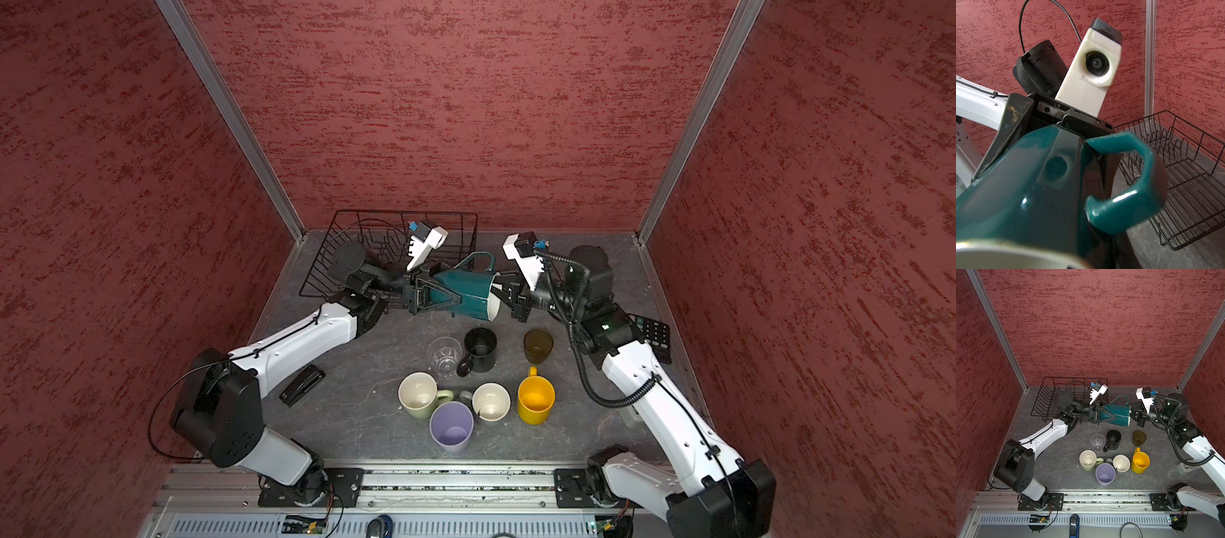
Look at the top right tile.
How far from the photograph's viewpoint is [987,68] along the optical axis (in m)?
0.601

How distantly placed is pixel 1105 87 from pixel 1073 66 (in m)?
0.035

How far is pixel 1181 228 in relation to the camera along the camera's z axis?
0.400 meters

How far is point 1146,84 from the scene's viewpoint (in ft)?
2.658

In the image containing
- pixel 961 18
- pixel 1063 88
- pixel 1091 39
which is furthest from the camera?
pixel 961 18

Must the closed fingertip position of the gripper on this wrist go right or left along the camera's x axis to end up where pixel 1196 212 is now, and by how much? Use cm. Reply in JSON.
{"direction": "right", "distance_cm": 30.3}

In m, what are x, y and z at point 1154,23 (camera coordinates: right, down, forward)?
(0.290, -0.468, 0.657)

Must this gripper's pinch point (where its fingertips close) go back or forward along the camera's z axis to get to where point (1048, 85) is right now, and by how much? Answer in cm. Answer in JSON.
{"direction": "forward", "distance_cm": 11.8}

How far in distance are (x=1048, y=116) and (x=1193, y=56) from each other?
0.613 meters

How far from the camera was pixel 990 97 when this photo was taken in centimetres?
26.7

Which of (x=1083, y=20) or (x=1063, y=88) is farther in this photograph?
(x=1083, y=20)

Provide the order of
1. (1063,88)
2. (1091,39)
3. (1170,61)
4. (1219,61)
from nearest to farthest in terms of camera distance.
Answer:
1. (1091,39)
2. (1063,88)
3. (1219,61)
4. (1170,61)

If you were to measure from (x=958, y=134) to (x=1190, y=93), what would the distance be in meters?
0.755

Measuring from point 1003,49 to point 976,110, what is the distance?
0.434 m

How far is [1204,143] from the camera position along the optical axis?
1.943 ft

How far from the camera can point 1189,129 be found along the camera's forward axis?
646mm

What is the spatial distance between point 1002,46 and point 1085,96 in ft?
1.959

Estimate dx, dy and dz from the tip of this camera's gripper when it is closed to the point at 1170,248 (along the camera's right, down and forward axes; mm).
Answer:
(195, 221, 276)

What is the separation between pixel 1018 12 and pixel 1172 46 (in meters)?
0.605

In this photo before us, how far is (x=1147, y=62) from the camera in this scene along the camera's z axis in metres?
0.749

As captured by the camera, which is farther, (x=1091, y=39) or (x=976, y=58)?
(x=976, y=58)

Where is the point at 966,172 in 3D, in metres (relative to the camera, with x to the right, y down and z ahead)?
(-0.287, 0.082, 0.376)

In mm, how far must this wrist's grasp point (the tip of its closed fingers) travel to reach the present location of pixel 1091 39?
117

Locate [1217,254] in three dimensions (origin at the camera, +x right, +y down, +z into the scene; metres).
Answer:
(0.304, 0.266, 0.342)

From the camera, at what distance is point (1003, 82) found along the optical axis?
0.636 metres

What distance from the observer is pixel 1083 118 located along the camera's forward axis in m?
0.160

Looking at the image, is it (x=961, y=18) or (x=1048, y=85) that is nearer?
(x=1048, y=85)
